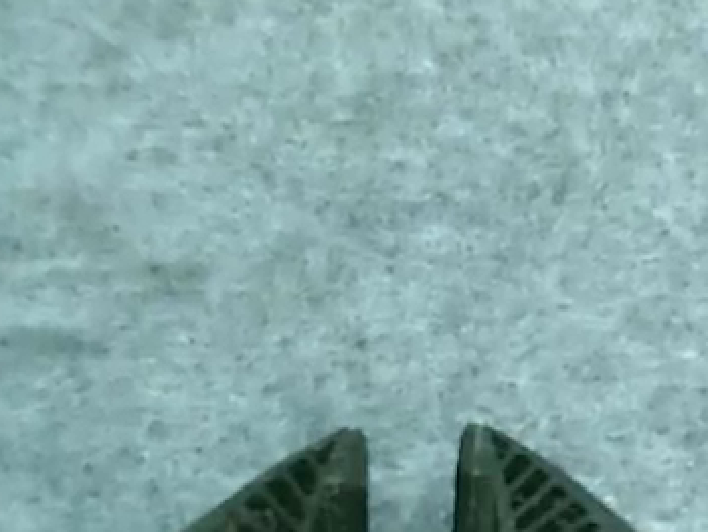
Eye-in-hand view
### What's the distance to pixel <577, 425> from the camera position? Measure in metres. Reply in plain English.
Pixel <577, 425> sits 0.166 metres from the camera.

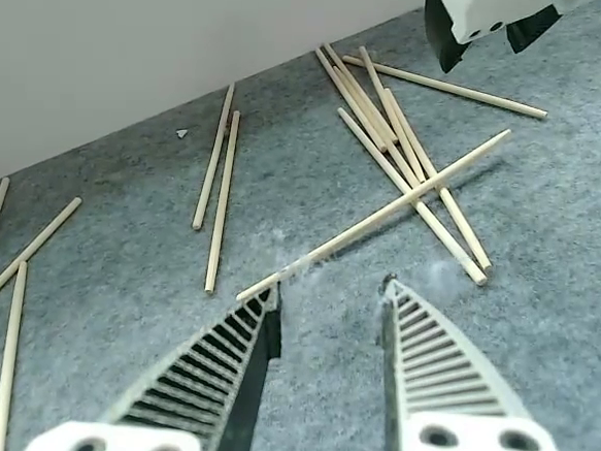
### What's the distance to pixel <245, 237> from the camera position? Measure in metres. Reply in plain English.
Pixel <245, 237> sits 0.318 metres from the camera.

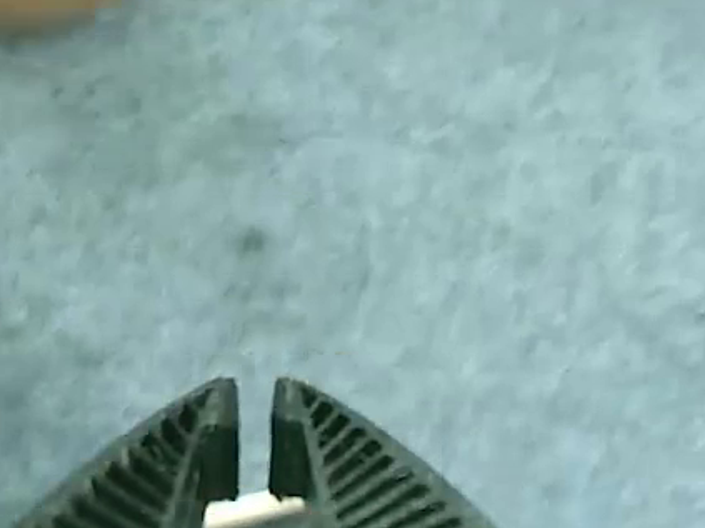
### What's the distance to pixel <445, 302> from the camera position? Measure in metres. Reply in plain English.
Pixel <445, 302> sits 0.239 metres from the camera.

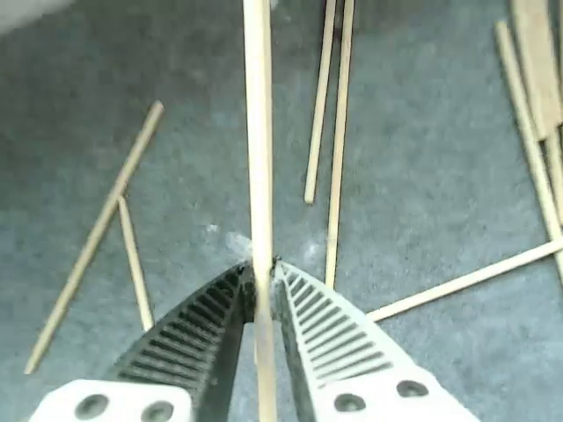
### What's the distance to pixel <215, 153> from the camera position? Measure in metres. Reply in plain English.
Pixel <215, 153> sits 0.288 metres from the camera.

